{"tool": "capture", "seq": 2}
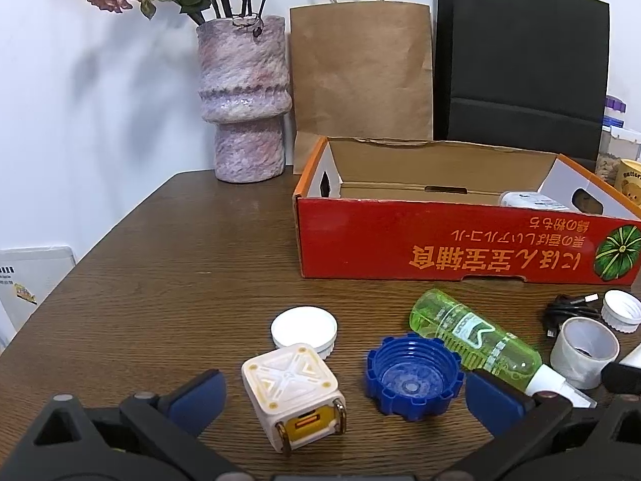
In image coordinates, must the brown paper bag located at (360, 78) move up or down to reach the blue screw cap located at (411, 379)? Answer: down
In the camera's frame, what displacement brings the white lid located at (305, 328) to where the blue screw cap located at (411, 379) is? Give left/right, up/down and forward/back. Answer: 6.2 cm right; 2.4 cm down; 3.4 cm back
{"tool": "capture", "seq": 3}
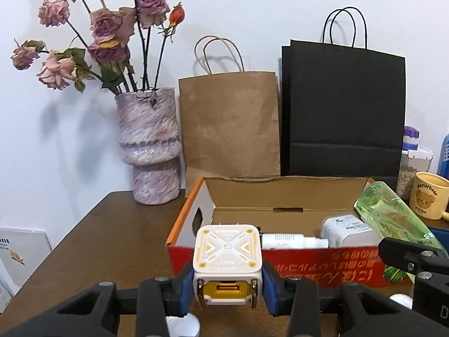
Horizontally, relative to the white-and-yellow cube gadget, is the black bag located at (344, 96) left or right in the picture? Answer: right
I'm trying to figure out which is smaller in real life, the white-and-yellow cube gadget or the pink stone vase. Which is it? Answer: the white-and-yellow cube gadget
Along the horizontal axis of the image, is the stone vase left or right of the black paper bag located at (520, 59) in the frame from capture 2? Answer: left
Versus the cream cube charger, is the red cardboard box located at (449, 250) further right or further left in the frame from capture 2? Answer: right
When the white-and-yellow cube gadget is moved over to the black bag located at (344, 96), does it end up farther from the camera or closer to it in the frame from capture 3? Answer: farther
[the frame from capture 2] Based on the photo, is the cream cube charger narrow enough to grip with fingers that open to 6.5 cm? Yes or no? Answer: yes
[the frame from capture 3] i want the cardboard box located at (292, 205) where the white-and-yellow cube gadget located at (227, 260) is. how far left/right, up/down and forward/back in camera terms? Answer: 12.5 cm left; 2.9 cm down; 35.2 cm back
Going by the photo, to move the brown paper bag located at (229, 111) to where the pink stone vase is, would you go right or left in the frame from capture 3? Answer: left
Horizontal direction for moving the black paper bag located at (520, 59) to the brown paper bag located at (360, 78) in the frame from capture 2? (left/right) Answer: left
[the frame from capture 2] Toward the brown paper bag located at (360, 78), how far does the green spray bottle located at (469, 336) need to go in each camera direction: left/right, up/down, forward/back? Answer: 5.2 cm left; 32.1 cm up; 27.5 cm forward
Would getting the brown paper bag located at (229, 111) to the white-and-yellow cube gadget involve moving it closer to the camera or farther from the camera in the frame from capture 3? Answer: closer
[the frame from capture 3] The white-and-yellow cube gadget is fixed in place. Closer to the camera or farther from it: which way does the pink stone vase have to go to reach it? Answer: closer
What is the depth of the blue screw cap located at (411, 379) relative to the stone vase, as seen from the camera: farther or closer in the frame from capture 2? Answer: closer
